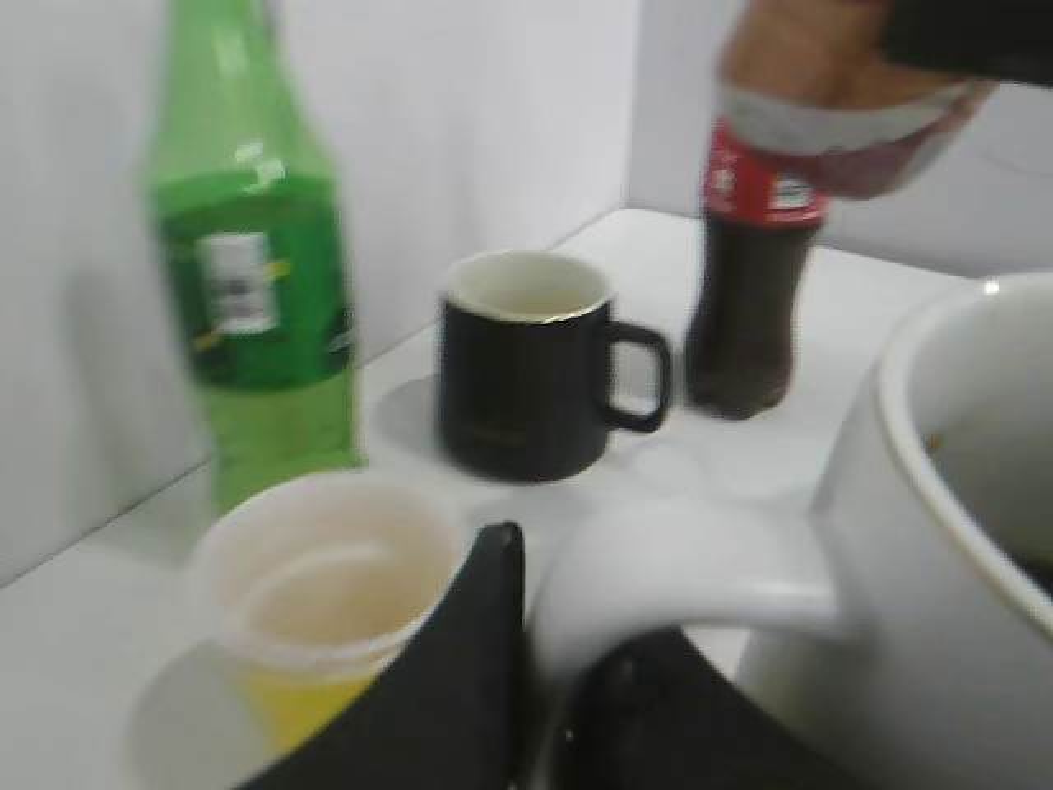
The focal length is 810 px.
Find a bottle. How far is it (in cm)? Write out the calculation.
Pixel: (242, 185)
Opposite edges: (166, 263), (338, 226)
Span in pixels = sqrt((338 - 166)^2 + (263 - 226)^2) = 176 px
True span ≈ 5.3 cm
Distance = focal length * true span / span in pixels = 810 * 5.3 / 176 = 24.4 cm
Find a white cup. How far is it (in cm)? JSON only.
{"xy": [900, 649], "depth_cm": 7.3}
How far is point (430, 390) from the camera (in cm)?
45.1
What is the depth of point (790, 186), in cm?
37.2
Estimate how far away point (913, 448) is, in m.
0.074
